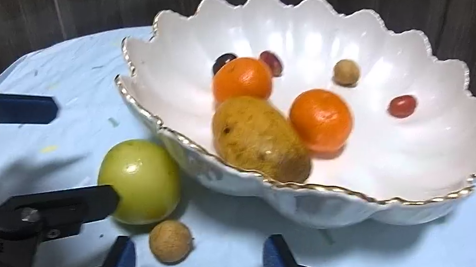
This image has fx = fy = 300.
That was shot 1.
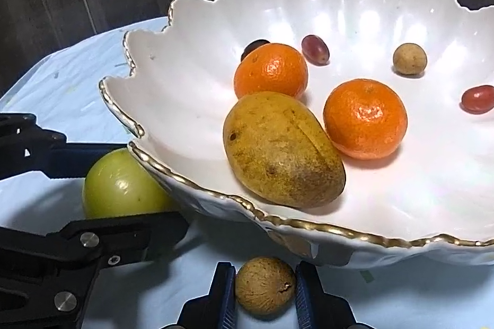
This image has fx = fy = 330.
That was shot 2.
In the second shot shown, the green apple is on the left.
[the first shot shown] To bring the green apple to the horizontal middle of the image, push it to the right.
